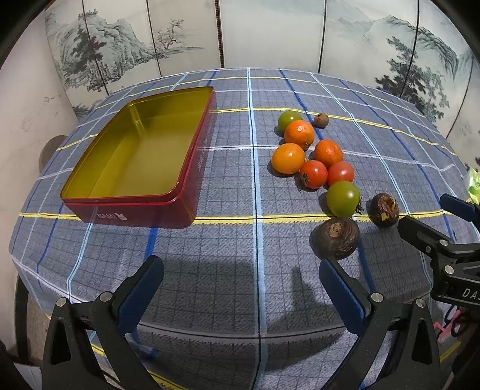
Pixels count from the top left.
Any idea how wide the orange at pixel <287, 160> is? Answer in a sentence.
That'd be about 33 mm.

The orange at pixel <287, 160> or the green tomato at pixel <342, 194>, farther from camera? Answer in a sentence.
The orange, it's more distant.

